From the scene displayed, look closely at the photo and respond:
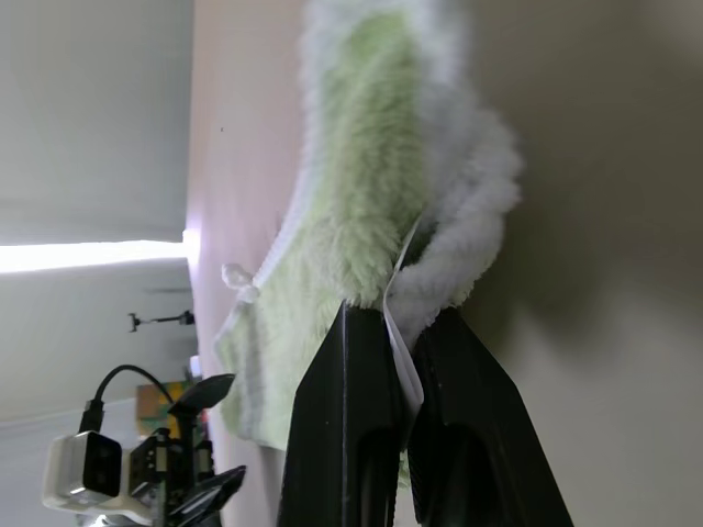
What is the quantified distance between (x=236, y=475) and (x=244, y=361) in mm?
101

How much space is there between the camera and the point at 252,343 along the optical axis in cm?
35.4

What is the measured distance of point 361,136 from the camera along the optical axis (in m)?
0.08

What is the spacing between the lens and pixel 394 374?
6.5cm

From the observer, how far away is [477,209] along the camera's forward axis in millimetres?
76

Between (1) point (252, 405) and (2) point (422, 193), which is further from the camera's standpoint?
(1) point (252, 405)

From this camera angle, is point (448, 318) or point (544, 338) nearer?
point (448, 318)

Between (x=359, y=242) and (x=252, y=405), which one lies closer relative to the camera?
(x=359, y=242)

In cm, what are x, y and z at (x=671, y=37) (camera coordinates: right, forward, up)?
(5.9, 7.8, 4.1)

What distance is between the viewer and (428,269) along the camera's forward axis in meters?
0.07

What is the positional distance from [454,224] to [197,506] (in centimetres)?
31.7

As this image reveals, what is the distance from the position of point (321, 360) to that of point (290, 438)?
0.48 inches

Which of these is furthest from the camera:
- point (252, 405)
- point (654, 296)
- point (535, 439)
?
point (252, 405)

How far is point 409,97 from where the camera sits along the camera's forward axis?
0.08 m

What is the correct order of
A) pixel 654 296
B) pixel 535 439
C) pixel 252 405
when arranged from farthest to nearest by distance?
pixel 252 405
pixel 654 296
pixel 535 439

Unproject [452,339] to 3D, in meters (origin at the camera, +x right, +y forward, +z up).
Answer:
(0.016, 0.067, -0.012)

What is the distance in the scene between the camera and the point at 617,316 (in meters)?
0.09

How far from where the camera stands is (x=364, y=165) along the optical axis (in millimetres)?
80

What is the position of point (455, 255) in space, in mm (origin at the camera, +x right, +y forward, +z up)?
(18, 73, 1)

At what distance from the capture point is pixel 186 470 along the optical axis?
0.34 meters

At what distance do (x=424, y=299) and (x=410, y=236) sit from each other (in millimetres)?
12
